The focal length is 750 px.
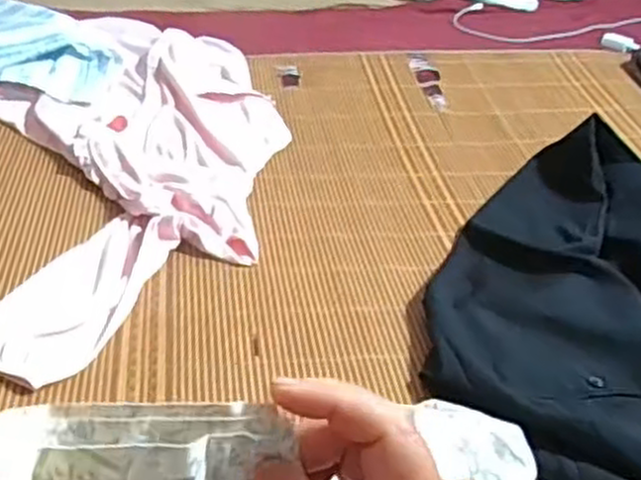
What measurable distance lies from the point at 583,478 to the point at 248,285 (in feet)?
1.16

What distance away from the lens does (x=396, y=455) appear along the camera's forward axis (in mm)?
271

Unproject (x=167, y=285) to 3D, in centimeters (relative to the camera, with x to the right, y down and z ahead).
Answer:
(-15.3, 4.6, 75.0)

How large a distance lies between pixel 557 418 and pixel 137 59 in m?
0.82

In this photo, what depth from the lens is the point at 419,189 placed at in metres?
0.98

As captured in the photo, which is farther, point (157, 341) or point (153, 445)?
point (157, 341)

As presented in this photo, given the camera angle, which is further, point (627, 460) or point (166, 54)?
point (166, 54)

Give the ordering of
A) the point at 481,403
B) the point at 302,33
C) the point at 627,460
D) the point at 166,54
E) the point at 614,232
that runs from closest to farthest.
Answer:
the point at 627,460 → the point at 481,403 → the point at 614,232 → the point at 166,54 → the point at 302,33

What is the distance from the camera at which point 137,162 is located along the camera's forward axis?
92.9cm

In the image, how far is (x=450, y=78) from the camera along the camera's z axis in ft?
4.01

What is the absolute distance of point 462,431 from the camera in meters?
0.52

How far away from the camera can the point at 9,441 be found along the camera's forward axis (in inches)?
10.32

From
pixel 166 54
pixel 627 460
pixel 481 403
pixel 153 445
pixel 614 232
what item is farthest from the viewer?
pixel 166 54

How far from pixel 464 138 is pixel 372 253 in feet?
1.04

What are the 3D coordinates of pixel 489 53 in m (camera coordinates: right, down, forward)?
(0.294, -0.324, 1.321)

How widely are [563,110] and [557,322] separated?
0.56 meters

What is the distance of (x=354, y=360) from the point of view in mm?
707

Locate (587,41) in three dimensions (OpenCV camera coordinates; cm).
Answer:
(48.9, -36.7, 140.8)

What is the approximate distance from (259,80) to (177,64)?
0.13 meters

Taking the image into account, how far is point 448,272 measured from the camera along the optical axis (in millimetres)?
806

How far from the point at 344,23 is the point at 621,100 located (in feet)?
1.62

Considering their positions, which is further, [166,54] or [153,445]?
[166,54]

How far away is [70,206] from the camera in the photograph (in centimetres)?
85.1
